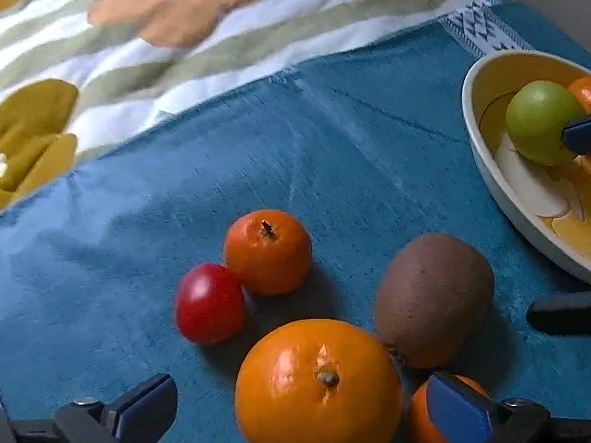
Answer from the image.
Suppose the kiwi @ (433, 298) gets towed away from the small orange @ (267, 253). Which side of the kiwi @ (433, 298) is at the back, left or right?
left
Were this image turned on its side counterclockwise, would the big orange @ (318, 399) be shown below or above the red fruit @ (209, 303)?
above
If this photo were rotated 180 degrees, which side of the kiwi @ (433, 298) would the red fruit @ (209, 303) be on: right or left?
right
